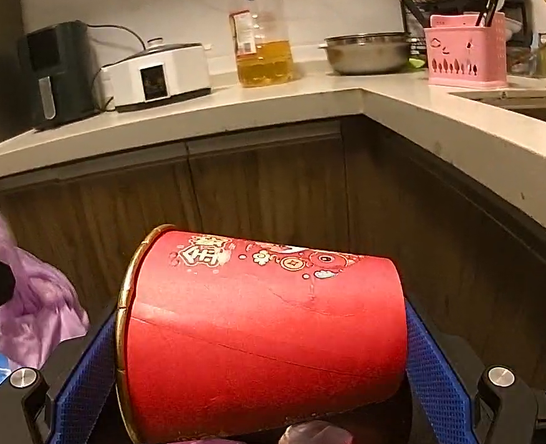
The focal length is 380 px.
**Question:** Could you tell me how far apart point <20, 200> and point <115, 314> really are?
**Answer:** It's about 79.9 cm.

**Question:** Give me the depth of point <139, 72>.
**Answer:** I'd say 83.1 cm.

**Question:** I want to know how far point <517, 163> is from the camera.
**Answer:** 23.3 cm or so.

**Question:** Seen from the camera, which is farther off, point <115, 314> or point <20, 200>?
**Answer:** Point <20, 200> is further.

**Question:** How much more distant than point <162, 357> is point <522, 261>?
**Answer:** Approximately 18.5 cm.

